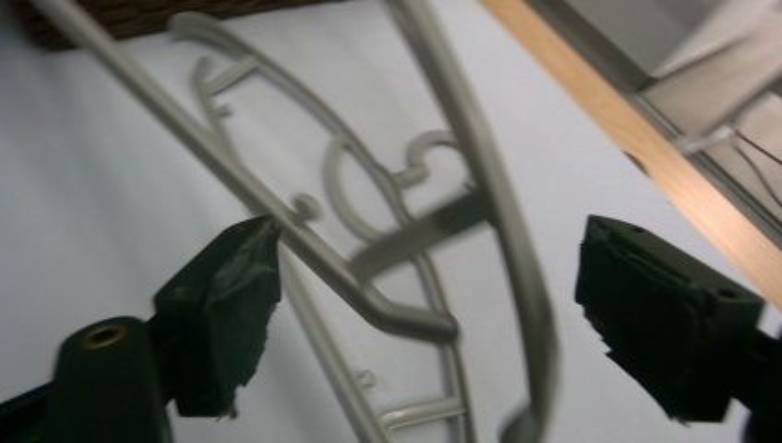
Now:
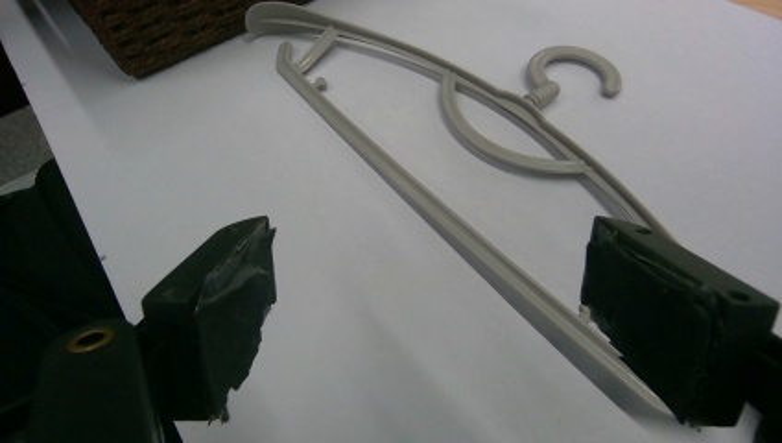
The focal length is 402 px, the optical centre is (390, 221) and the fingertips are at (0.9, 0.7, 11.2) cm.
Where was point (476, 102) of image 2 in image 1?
[356, 166]
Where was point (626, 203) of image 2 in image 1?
[437, 295]
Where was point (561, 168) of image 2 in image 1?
[399, 249]
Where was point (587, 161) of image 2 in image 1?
[422, 246]
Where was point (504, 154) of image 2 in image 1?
[358, 224]
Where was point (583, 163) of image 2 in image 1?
[419, 247]
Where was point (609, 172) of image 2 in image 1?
[435, 262]
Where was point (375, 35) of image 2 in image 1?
[289, 76]
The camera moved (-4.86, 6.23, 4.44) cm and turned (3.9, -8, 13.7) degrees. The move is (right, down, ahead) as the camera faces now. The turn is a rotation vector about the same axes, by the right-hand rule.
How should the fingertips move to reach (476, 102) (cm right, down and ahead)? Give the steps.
Same point in image 1: (356, 166)
Lens distortion: small
Without the rotation = (356, 166) rotated by (-3.9, 8, -13.7) degrees = (403, 196)
Disparity in y = 196 - 102 = 94 px
Pixels from centre = 196 - 221 = -25 px
Depth = (focal length · move down - pixels from centre · move ahead) / disparity = (402 · 6.23 - (-25) · 4.44) / 94 = (2504.46 - (-111)) / 94 = 2615.46 / 94 = 27.8 cm
Right of the camera = (x - centre x) · depth / focal length = (476 - 390) · 27.8 / 402 = 5.9 cm
Down from the camera = (y - centre y) · depth / focal length = (102 - 221) · 27.8 / 402 = -8.2 cm
Offset = (right, down, depth) - fingertips = (5.9, -8.2, 27.8) - (0.9, 0.7, 11.2) = (5.0, -8.9, 16.6) cm
Would closing now pinch that exact spot? no
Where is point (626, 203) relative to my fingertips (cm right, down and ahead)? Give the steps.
Same point in image 1: (437, 295)
Lens distortion: small
Without the rotation = (437, 295) rotated by (-3.9, 8, -13.7) degrees = (516, 305)
Disparity in x = 516 - 626 = -110 px
Pixels from centre = 516 - 390 = 126 px
Depth = (focal length · move right - pixels from centre · move ahead) / disparity = (402 · (-4.86) - 126 · 4.44) / (-110) = (-1953.72 - 559.44) / (-110) = -2513.16 / (-110) = 22.8 cm
Right of the camera = (x - centre x) · depth / focal length = (626 - 390) · 22.8 / 402 = 13.4 cm
Down from the camera = (y - centre y) · depth / focal length = (203 - 221) · 22.8 / 402 = -1.0 cm
Offset = (right, down, depth) - fingertips = (13.4, -1.0, 22.8) - (0.9, 0.7, 11.2) = (12.5, -1.7, 11.6) cm
Would closing now pinch that exact spot? no
